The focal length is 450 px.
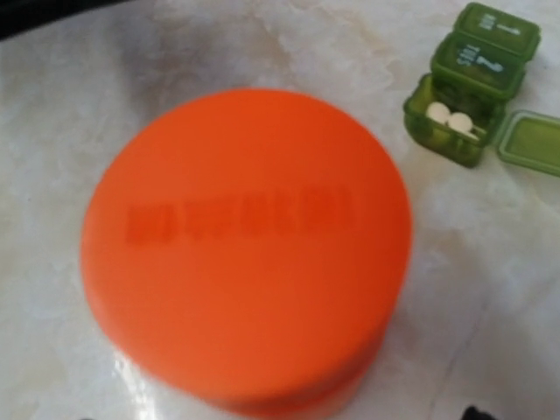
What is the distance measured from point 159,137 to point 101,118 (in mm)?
180

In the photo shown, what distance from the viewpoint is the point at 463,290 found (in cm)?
16.5

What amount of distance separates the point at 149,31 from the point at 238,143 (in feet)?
0.755

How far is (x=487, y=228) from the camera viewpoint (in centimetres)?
17.6

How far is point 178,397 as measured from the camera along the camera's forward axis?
0.158 meters

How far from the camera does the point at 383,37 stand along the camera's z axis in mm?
237

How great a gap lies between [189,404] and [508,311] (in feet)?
0.415

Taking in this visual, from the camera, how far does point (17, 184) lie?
0.217 metres

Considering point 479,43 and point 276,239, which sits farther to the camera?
point 479,43

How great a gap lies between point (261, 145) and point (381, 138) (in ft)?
0.478

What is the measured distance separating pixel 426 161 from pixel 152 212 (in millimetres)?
157

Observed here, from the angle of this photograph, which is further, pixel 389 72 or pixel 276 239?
pixel 389 72

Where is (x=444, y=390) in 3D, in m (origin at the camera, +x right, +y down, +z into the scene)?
(0.060, 0.065, 0.148)

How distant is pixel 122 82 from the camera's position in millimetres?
243

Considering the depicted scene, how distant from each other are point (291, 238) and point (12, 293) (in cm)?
17.9

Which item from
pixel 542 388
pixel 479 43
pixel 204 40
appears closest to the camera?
pixel 542 388

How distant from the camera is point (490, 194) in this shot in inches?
7.22

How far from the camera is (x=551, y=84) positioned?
0.686ft

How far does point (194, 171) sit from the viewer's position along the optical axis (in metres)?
0.068

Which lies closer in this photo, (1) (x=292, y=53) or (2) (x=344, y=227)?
(2) (x=344, y=227)

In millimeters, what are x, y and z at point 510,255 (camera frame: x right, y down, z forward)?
(96, 19, 169)

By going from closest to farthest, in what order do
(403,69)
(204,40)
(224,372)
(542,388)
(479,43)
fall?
1. (224,372)
2. (542,388)
3. (479,43)
4. (403,69)
5. (204,40)

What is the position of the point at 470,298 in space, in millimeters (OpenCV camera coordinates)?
(75, 34, 163)
